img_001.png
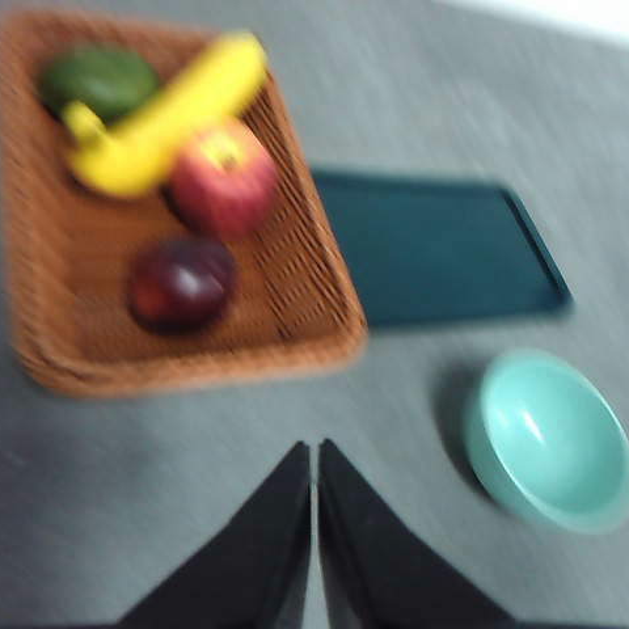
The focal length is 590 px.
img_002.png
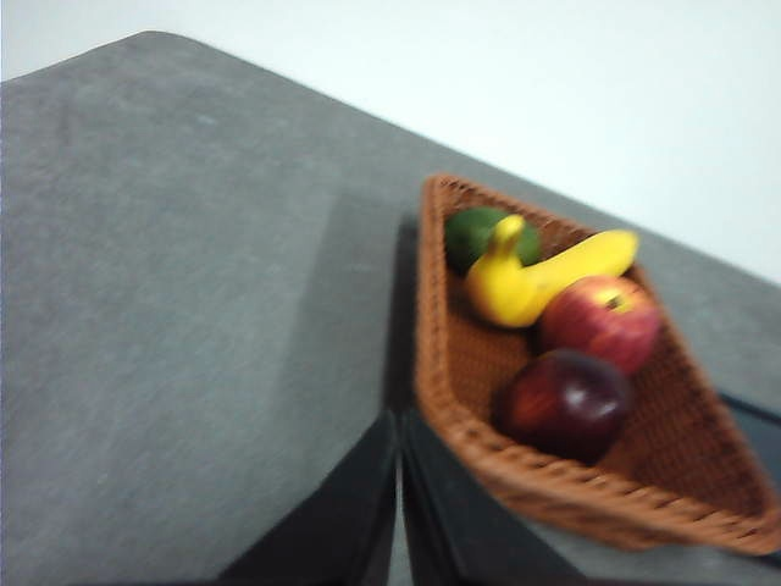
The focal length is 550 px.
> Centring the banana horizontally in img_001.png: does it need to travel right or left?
right
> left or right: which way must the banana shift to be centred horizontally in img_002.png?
left
